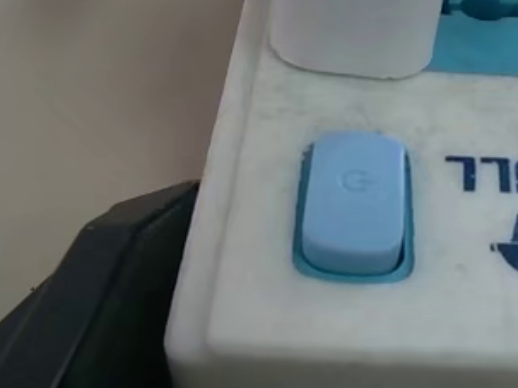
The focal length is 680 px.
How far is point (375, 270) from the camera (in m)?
0.072
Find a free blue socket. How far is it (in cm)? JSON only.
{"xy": [353, 209], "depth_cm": 7.4}
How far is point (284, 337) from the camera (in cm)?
6.7
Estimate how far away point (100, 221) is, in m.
0.080
